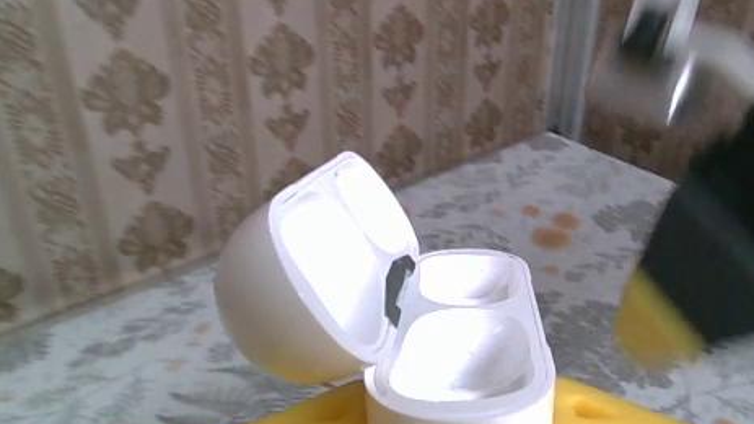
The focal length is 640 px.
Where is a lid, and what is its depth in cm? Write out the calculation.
Location: (308, 282)
Edge pixels: (272, 200), (373, 362)
Size in pixels = √((373 − 272)² + (362 − 200)²) = 191 px
Physical size ≈ 2.0 cm
Distance from the camera = focal length × physical size ÷ size in pixels = 640 × 2.0 ÷ 191 = 6.7 cm
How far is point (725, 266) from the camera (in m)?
0.197
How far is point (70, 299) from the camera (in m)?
0.540
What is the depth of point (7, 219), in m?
0.485
